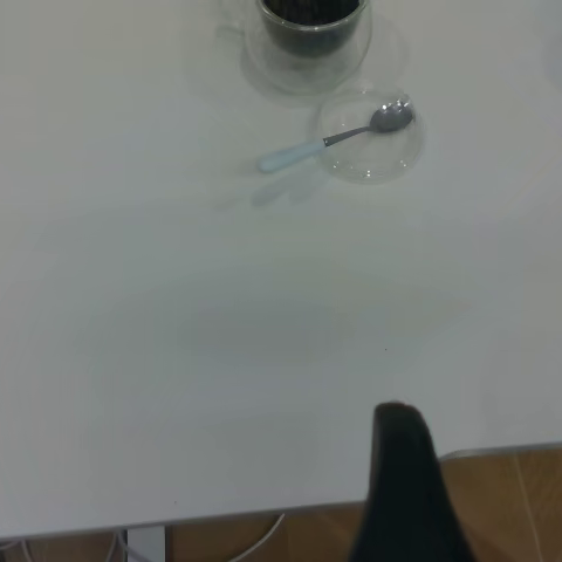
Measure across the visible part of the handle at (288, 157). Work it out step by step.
Actual size ≈ 5.5 cm
Endpoints: (259, 167), (325, 145)
Apparent size = √((325 − 259)² + (167 − 145)²) = 70 px
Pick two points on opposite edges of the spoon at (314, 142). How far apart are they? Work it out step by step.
Actual size ≈ 13.2 cm
Endpoints: (257, 161), (412, 111)
Apparent size = √((412 − 257)² + (161 − 111)²) = 163 px
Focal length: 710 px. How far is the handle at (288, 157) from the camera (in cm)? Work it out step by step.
Distance = focal length × actual size ÷ apparent size = 710 × 5.5 ÷ 70 = 55.8 cm
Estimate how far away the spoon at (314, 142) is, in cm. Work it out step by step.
Distance = focal length × actual size ÷ apparent size = 710 × 13.2 ÷ 163 = 57.5 cm
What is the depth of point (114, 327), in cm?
49.7
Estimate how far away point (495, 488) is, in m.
1.206
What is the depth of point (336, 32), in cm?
52.5
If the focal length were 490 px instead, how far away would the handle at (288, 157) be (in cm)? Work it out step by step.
Distance = focal length × actual size ÷ apparent size = 490 × 5.5 ÷ 70 = 38.5 cm
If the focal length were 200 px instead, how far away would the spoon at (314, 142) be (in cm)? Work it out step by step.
Distance = focal length × actual size ÷ apparent size = 200 × 13.2 ÷ 163 = 16.2 cm
